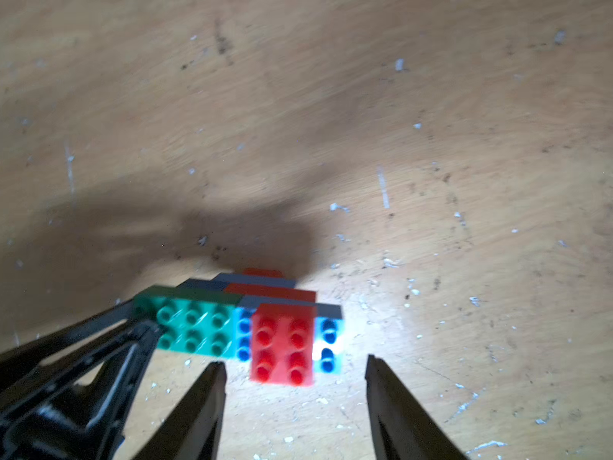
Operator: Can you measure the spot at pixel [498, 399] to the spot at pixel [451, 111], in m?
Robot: 0.220 meters
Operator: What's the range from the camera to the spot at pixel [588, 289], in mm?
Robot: 211 millimeters
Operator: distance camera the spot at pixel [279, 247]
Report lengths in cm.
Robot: 21.8 centimeters
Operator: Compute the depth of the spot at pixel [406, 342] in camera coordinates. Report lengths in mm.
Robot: 222 millimeters
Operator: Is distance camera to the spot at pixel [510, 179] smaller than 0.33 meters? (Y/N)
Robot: Y
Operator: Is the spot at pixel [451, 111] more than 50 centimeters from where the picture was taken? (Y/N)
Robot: N
